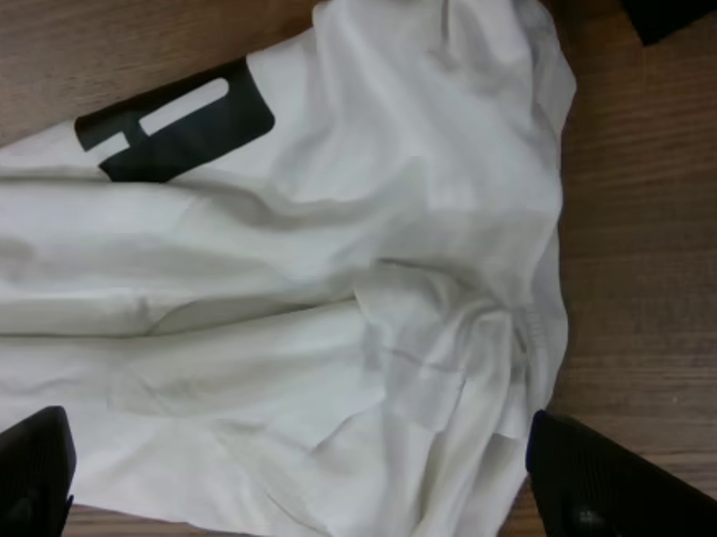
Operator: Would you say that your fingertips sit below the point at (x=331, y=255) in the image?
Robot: Yes.
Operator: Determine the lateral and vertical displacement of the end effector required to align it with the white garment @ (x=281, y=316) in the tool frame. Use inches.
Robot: Left by 0.5 in; down by 1.9 in.
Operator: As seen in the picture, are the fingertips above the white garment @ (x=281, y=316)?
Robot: No.
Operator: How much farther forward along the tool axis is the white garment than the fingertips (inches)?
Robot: 4.6 in.
